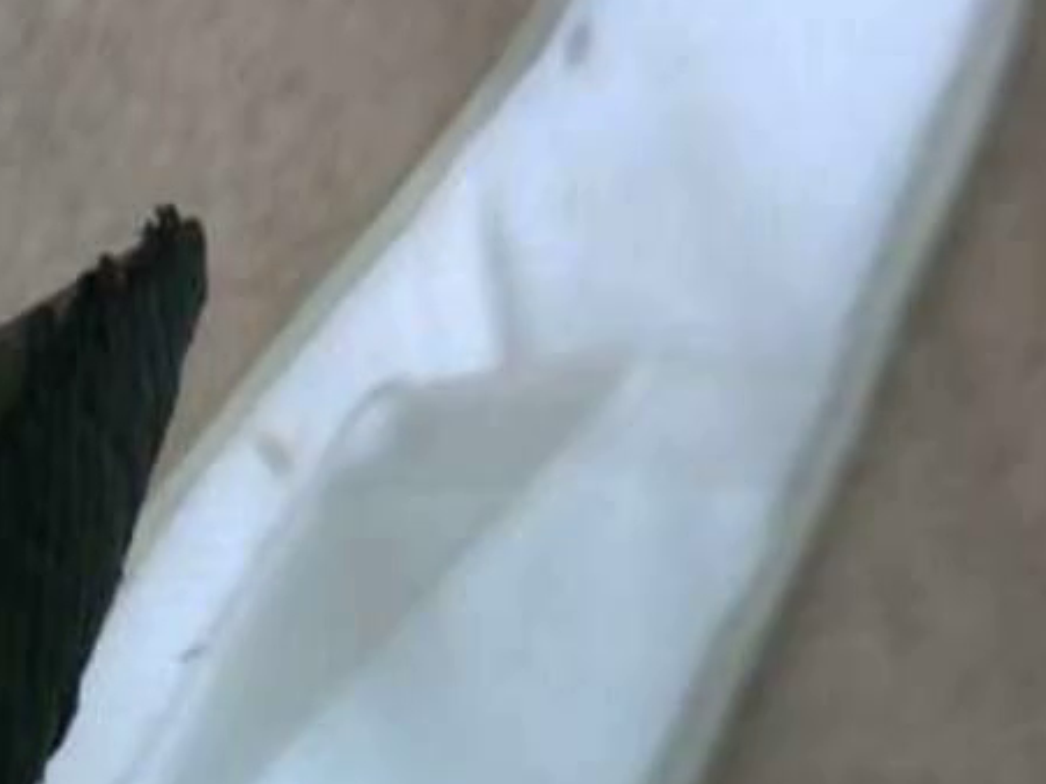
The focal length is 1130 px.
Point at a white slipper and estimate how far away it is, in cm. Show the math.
Position in the image: (458, 581)
Endpoints: (303, 312), (804, 539)
Size in the image = √((804 - 303)² + (539 - 312)²) = 550 px
Real size ≈ 10.7 cm
Depth = focal length × real size / size in the image = 1130 × 10.7 / 550 = 22.0 cm
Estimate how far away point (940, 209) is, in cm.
21.4
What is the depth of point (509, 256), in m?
0.21
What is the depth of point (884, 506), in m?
0.21
